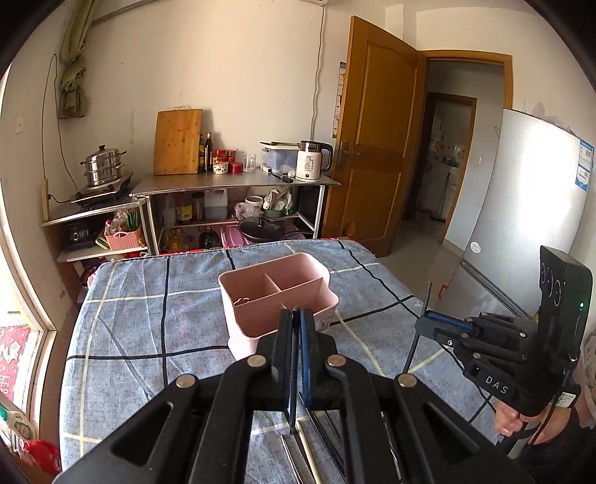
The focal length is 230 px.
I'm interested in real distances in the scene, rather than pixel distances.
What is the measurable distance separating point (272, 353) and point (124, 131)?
5.464ft

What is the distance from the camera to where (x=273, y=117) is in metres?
1.384

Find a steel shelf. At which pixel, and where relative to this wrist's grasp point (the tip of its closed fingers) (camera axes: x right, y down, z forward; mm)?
(238,182), offset (-298, -427, 1031)

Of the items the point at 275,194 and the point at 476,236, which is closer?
the point at 476,236

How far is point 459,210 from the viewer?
2.234m

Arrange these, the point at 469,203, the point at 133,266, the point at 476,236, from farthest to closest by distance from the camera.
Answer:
the point at 469,203 > the point at 476,236 > the point at 133,266

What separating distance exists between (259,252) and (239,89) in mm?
1274

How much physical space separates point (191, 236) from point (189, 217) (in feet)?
0.554

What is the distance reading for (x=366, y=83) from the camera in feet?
3.679

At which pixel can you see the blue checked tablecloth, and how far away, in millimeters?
(149, 335), 323 millimeters

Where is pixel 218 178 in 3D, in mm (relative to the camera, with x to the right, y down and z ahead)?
(-435, -441, 1208)

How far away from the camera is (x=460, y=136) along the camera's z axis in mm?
2339

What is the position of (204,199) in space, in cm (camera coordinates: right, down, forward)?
(-59.0, -37.2, 138.7)

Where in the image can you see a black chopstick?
[294, 372]

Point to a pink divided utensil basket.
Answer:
(278,294)

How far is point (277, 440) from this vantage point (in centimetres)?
22.2

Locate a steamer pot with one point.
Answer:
(102, 168)

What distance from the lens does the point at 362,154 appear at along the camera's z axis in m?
1.405

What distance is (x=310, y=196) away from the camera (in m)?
1.576

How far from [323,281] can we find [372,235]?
5.446ft

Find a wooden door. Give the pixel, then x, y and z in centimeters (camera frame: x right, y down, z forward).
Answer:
[373, 149], at (54.7, -74.6, 141.4)

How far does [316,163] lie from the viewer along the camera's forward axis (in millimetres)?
1219

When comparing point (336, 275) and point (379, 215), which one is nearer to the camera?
point (336, 275)
